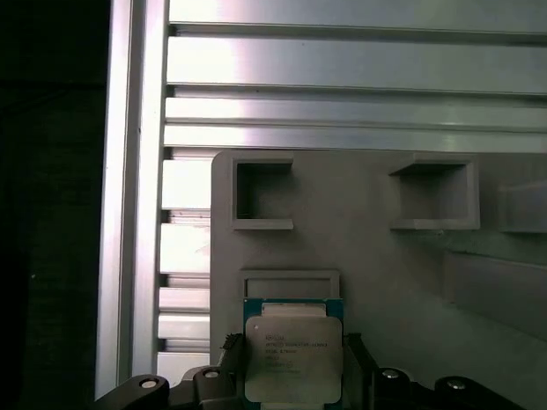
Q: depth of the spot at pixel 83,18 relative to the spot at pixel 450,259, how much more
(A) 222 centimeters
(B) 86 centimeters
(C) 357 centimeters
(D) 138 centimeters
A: (B)
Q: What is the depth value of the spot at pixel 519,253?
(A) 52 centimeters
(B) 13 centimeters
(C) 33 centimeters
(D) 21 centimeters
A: (D)
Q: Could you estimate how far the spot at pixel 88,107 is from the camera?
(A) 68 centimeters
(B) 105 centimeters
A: (B)
